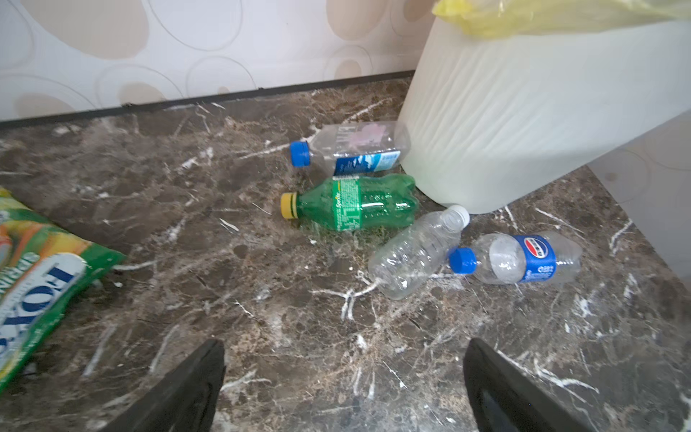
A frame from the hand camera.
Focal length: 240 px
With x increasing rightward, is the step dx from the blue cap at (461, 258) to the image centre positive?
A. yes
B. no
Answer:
B.
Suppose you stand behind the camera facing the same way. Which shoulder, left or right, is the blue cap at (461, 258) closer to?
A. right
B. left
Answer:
A.
